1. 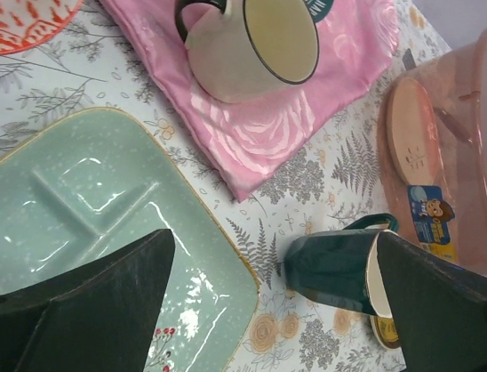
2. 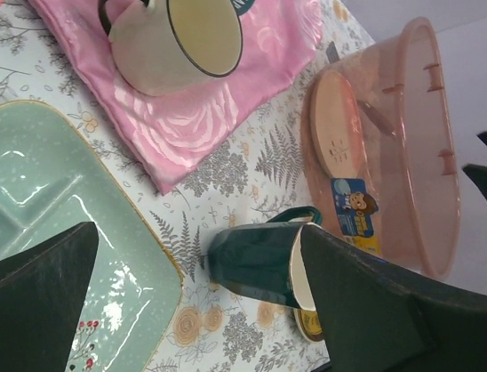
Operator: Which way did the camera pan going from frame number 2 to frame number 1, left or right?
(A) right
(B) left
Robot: B
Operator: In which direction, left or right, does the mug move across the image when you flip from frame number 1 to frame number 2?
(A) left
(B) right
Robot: A
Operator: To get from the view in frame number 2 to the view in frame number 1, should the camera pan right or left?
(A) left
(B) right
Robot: A
